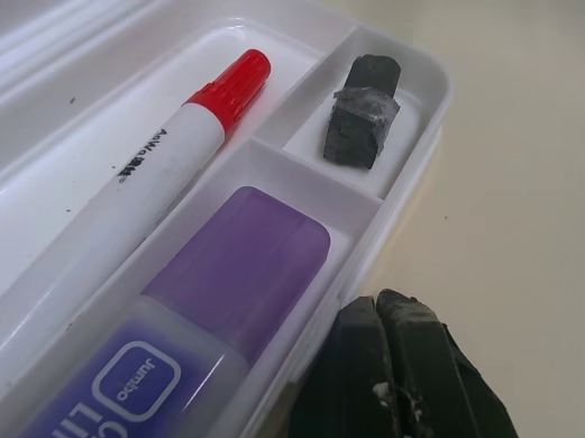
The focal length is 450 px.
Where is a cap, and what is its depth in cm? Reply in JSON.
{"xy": [240, 275], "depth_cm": 8.8}
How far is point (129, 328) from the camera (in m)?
0.077
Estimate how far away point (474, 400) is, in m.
0.065
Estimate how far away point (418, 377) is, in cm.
6.5
